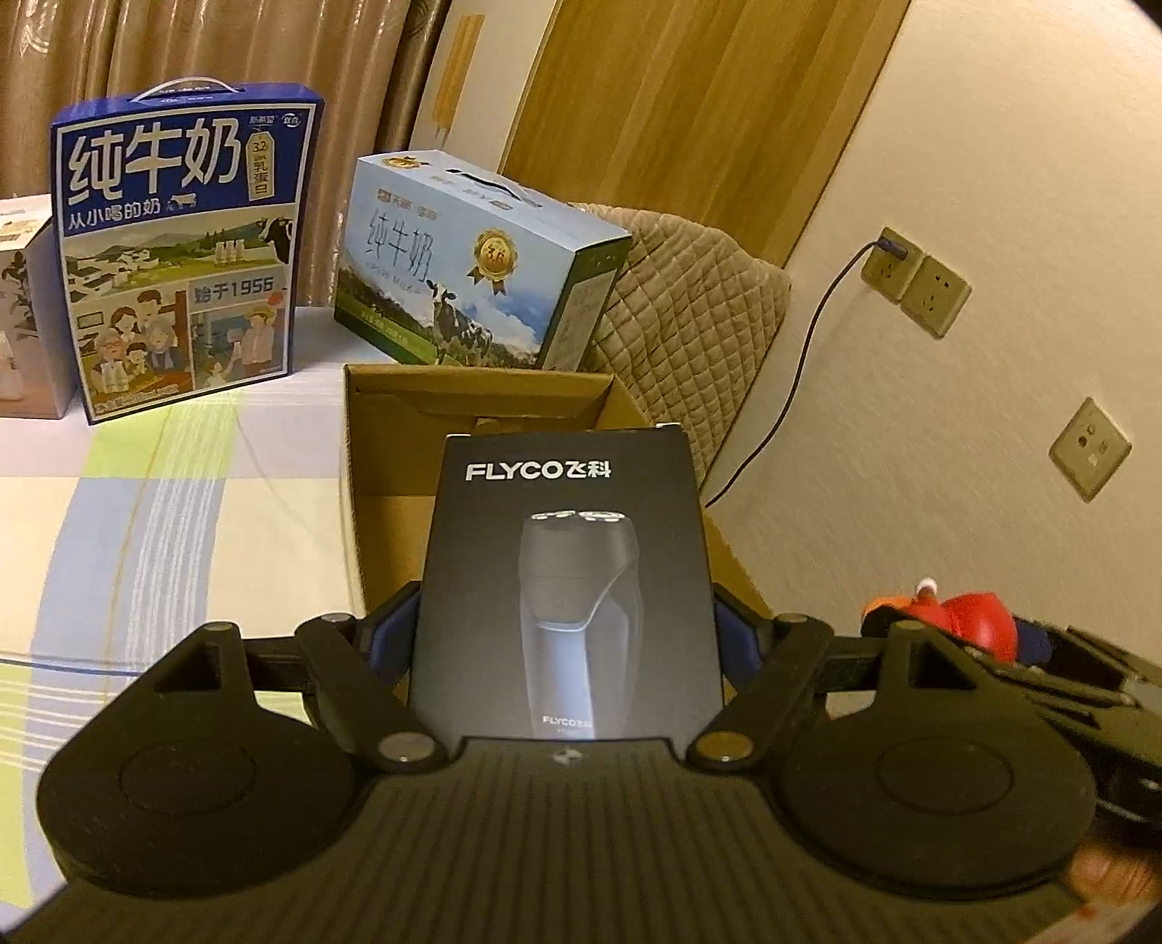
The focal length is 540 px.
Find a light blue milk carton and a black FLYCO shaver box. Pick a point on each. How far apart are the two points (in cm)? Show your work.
Light blue milk carton: at (473, 269), depth ≈ 47.3 cm
Black FLYCO shaver box: at (567, 582), depth ≈ 13.6 cm
Gap across the image ≈ 22.4 cm
Depth gap = 47.3 − 13.6 = 33.7 cm
Distance = √(gap across the image² + depth gap²) = √(22.4² + 33.7²) = 40.5 cm
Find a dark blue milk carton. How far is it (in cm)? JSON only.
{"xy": [182, 255], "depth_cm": 33.8}
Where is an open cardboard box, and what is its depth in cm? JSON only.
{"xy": [407, 436], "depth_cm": 39.8}
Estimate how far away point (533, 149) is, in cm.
56.3
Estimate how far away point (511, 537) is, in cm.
14.5
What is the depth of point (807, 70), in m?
0.565
